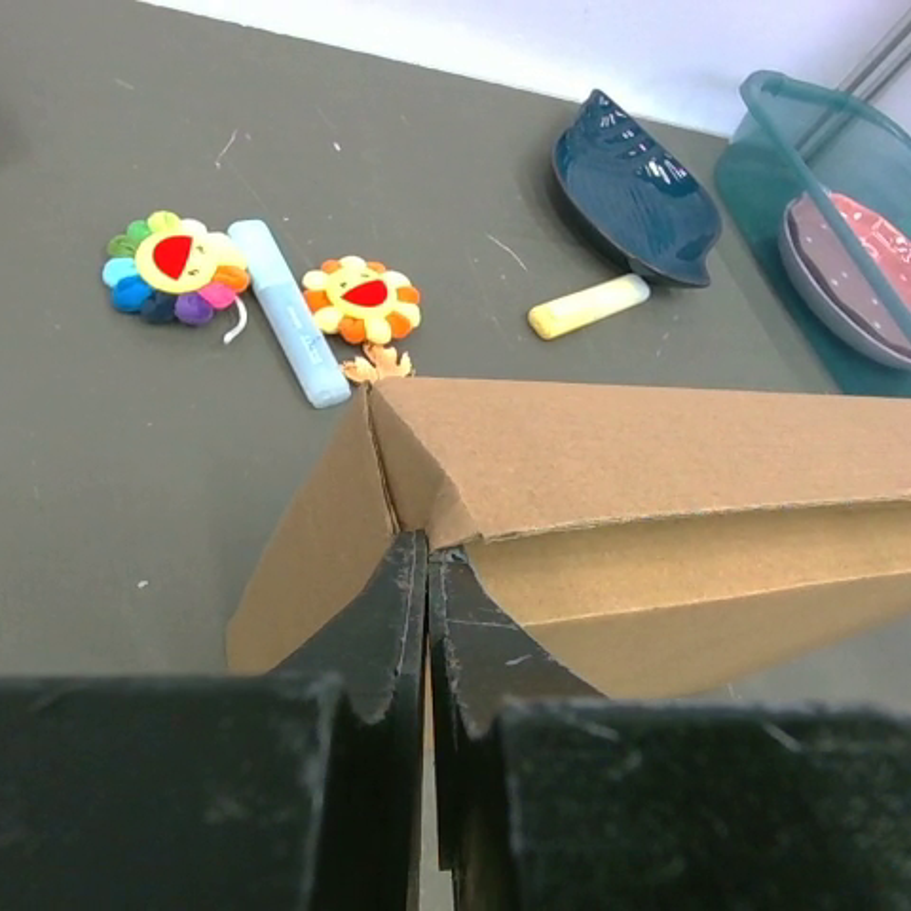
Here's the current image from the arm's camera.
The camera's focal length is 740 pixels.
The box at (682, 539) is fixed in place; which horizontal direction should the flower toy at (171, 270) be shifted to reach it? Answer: Right
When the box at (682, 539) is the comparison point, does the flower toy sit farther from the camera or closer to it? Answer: Farther
